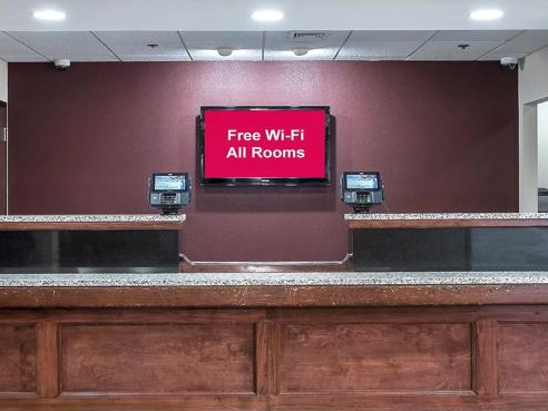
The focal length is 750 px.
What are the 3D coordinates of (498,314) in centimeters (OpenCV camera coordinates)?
(116, 56, 395)

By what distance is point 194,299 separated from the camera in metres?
3.78

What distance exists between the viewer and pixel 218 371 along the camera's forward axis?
3.92 m

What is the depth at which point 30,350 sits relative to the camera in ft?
12.7

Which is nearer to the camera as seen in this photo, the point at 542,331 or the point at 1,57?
the point at 542,331

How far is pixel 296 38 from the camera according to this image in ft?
18.4

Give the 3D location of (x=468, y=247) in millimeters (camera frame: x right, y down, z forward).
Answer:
(1045, 228, 4114)

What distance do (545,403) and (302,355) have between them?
4.19ft

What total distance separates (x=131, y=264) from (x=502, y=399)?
2063 mm

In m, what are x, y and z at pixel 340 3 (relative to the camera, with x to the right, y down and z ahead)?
(0.33, -1.00, 3.75)

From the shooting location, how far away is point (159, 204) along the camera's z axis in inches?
162

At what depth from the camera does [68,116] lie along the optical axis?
21.7 feet

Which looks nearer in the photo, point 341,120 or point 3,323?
point 3,323

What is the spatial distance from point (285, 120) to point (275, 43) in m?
0.93

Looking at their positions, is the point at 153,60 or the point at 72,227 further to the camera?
the point at 153,60

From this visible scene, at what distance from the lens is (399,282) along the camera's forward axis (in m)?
3.81

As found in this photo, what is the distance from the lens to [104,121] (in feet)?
21.8

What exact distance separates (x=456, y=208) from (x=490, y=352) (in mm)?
2995

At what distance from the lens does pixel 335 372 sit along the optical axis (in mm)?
3943

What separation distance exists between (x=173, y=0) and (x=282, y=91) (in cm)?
307

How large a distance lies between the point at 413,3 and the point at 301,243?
3.27 meters
